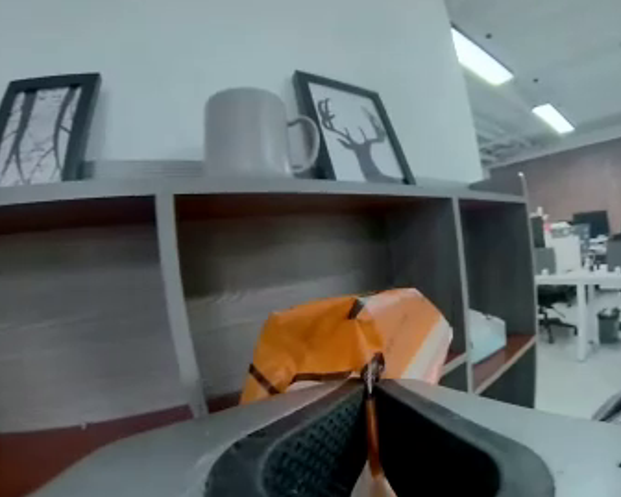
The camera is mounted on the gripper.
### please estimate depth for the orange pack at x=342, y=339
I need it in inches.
The camera is 4.4 inches from the orange pack at x=342, y=339.

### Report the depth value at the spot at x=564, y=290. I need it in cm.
Roughly 214.2 centimetres.

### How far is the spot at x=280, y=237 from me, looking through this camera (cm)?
The camera is 35.2 centimetres from the spot at x=280, y=237.

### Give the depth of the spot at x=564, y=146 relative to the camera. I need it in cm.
Maybe 317.8 centimetres.

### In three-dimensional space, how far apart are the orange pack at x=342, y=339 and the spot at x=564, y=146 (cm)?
I get 530.0 centimetres.

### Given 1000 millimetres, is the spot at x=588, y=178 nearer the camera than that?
No.

